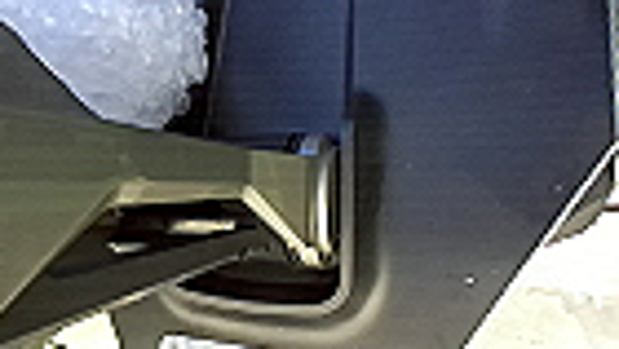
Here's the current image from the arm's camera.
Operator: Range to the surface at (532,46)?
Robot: 0.367 meters
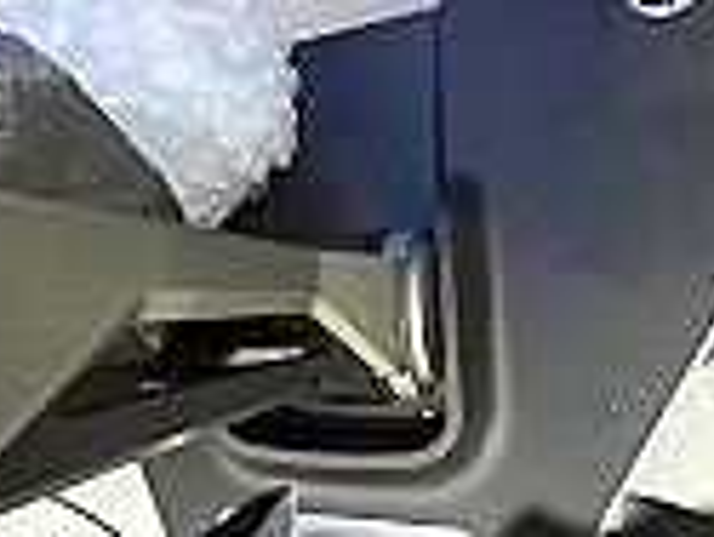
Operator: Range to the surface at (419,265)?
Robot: 0.360 meters
